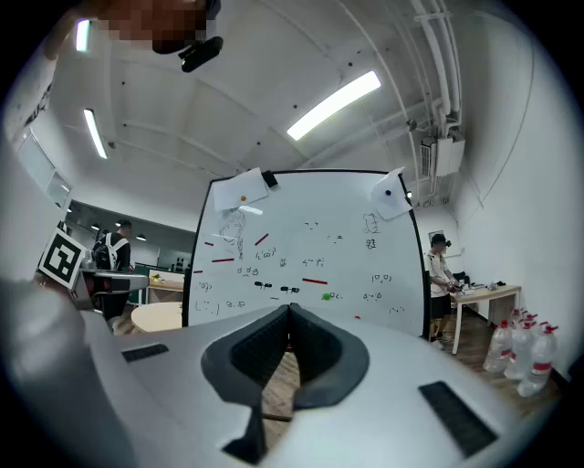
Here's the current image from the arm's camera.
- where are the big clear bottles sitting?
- on the floor, next to the right wall
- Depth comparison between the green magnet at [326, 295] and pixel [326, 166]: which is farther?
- pixel [326, 166]
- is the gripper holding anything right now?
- no, nothing
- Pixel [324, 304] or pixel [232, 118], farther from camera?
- pixel [232, 118]
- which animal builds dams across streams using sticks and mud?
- a beaver
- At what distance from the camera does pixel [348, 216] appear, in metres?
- 0.62 meters
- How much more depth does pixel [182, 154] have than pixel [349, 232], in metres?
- 1.58 meters
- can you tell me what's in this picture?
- it's a fisheye view of a room from a gripper with dark jaws, with a whiteboard covered in writing in the middle, people on either side, and some big clear bottles on the floor to the right.
